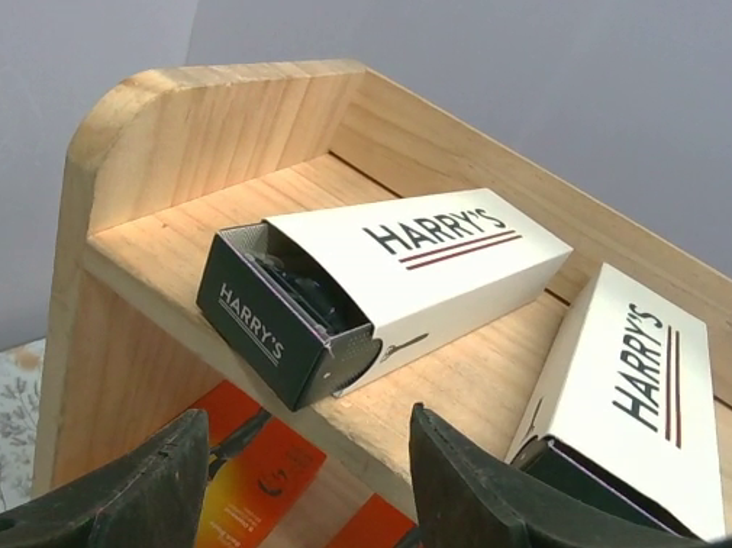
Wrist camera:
Q: If someone said the top tier is nearer the camera than the orange pack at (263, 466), would they be right or wrong?
A: right
Q: The top tier would fall on which page of a book spread, left or right, if the image is printed mirrored?
A: right
Q: Moving the top tier the least distance sideways to touch a side border, which border, right or left, would it touch?
A: left
Q: Using a depth slice that isolates whichever of the orange pack and the top tier is nearer, would the slice contain the top tier?
A: yes
Q: If a horizontal line swept down the image from its top edge, which would it touch first, the orange pack or the top tier?
A: the top tier
